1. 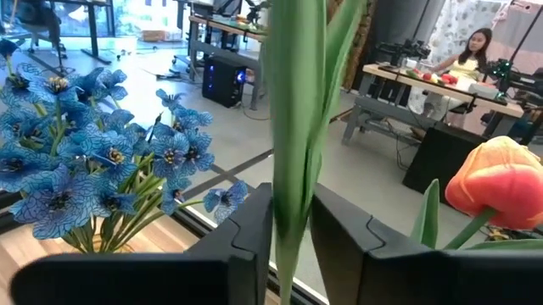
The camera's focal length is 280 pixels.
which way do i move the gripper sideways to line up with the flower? right
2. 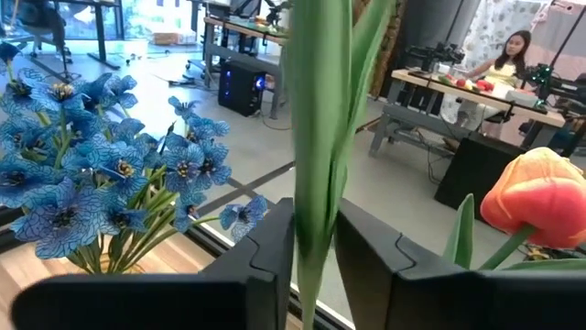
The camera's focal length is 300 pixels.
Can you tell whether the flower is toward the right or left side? right
